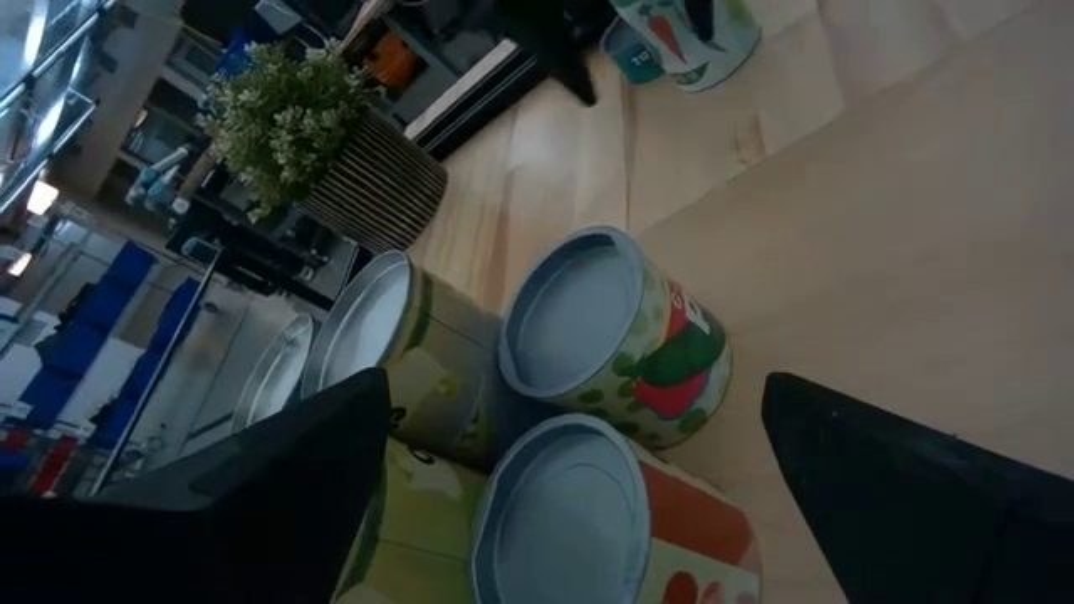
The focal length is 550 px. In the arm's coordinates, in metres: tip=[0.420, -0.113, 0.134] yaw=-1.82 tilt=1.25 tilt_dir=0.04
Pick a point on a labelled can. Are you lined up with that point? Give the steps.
Labelled can: pixel (598, 519)
Spot straight below the gripper: (786, 545)
Gap right in the image ≈ -0.028 m
Gap up in the image ≈ -0.002 m
Image right, in the arm's axes = (cos(yaw), sin(yaw)) = (cos(-1.82), sin(-1.82)) = (-0.247, -0.969)
Image up, in the arm's axes = (-sin(yaw), cos(yaw)) = (0.969, -0.247)
Move = gap right * image right + gap up * image up = -0.028 * (-0.247, -0.969) + (-0.002) * (0.969, -0.247) = (0.005, 0.028) m
Target = tip + move = (0.420, -0.113) + (0.005, 0.028) = (0.425, -0.085) m
Length of the move = sqrt(0.005^2 + 0.028^2) = 0.028 m
Lined up (within 0.02 m)? 0.028 >= 0.02, so no
